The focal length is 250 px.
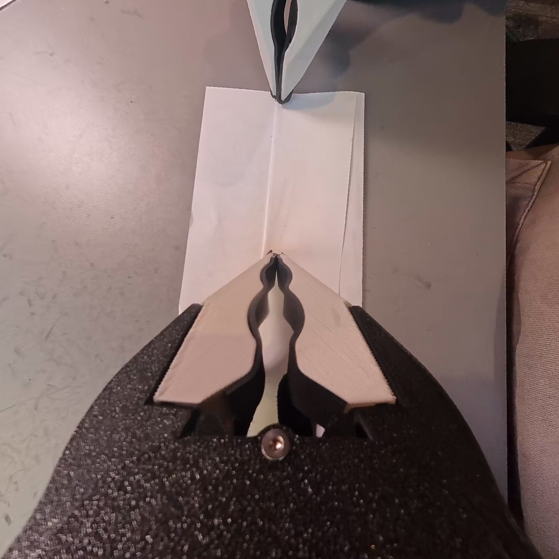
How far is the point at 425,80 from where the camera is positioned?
17.7 centimetres

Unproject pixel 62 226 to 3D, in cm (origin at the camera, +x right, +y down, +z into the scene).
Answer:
(-13.2, -3.2, 15.4)

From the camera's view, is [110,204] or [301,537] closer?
[301,537]

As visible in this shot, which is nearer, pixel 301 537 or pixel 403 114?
pixel 301 537

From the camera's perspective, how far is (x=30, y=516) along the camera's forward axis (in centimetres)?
12.8

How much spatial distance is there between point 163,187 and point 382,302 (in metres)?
0.15

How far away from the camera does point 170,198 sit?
0.16 m

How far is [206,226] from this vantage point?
15.7cm

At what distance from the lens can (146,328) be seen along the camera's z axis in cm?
14.6

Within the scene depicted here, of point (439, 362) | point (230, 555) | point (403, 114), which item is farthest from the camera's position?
point (403, 114)

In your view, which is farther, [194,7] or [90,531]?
[194,7]

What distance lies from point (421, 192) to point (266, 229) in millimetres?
104

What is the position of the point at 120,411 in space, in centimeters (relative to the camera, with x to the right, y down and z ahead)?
(-3.9, 3.2, 6.1)

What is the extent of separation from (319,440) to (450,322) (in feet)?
0.45

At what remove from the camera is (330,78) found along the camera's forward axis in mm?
176

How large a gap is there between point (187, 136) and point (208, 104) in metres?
0.03

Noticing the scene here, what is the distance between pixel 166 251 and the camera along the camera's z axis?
0.505 ft

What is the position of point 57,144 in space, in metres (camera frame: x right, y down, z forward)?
(-0.142, -0.086, 0.163)

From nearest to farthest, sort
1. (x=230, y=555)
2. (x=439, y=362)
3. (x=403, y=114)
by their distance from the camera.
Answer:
1. (x=230, y=555)
2. (x=439, y=362)
3. (x=403, y=114)

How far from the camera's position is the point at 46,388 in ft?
0.46

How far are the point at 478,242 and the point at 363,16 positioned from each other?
180mm

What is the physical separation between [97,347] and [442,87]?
0.917ft

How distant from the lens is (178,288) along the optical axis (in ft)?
0.49
